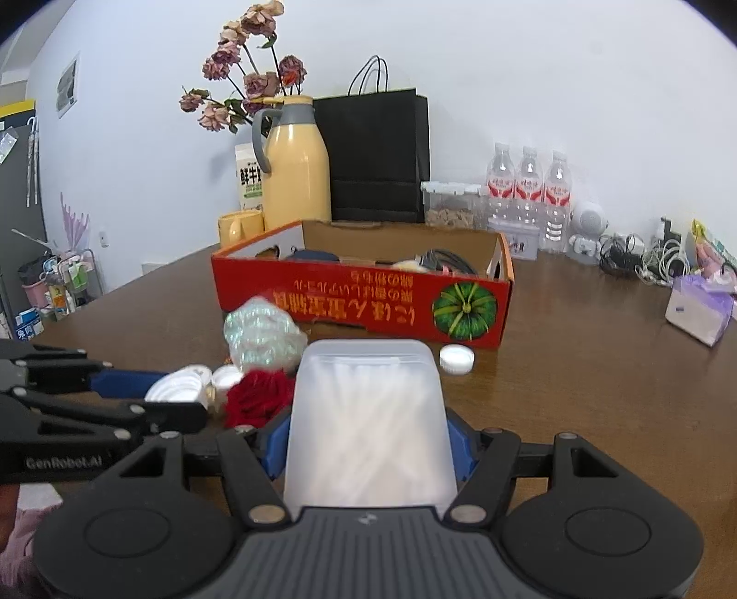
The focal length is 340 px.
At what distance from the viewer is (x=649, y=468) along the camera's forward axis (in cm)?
16.6

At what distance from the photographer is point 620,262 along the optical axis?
0.56 metres

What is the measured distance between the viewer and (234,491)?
2.45 inches

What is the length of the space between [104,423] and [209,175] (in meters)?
1.07

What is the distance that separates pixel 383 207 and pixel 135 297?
50.9cm

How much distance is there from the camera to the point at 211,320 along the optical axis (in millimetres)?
378

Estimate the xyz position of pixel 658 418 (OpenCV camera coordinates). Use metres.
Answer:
(0.245, 0.072, 0.207)

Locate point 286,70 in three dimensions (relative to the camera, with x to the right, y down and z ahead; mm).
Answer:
(-168, -535, 531)

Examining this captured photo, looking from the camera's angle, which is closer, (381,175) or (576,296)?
(576,296)

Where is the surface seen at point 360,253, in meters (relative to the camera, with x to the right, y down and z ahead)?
(-0.014, -0.129, 0.545)

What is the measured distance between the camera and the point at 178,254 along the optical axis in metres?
1.14

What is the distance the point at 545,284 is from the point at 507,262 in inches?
8.25

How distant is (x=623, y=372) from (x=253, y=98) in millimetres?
780

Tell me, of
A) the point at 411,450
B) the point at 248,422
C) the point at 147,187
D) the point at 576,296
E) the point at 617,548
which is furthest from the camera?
the point at 147,187

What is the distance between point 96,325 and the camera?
14.87 inches

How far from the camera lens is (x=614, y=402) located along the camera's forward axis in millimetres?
232

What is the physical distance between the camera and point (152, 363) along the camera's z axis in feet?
0.96

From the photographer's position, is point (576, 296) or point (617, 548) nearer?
point (617, 548)

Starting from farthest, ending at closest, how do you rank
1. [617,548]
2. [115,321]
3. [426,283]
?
[115,321]
[426,283]
[617,548]

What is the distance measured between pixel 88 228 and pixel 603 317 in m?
2.18

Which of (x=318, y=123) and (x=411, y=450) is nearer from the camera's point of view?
(x=411, y=450)

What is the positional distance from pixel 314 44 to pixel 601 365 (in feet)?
3.04

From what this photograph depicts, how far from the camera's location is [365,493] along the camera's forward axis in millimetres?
95
